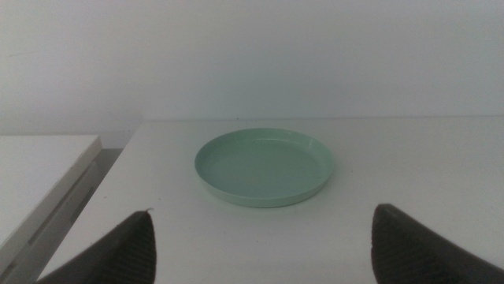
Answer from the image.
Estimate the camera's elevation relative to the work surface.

25.4 cm.

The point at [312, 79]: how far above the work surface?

6.8 cm.

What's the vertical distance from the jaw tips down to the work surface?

17.3 cm.

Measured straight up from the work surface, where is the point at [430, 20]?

16.0 cm.

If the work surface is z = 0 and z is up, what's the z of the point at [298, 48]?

12.2 cm.

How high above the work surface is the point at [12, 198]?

0.0 cm.

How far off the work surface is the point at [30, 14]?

18.2 cm.

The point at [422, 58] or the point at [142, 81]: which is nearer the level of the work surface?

The point at [142, 81].

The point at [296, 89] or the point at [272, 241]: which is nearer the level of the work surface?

The point at [272, 241].

